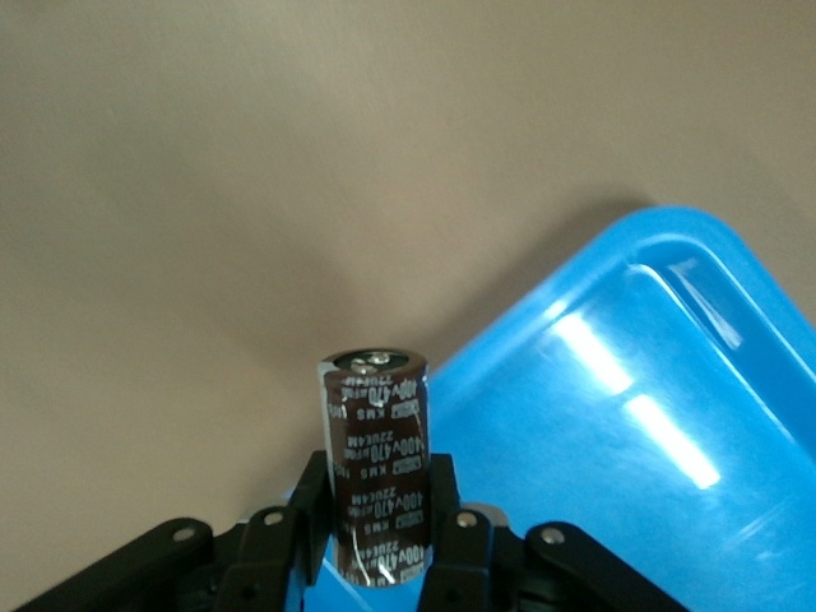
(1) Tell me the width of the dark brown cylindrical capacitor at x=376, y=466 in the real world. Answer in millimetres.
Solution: 26 millimetres
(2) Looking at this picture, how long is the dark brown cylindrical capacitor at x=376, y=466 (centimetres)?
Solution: 6.3 centimetres
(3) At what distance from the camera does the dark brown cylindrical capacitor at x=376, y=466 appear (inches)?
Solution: 5.0 inches
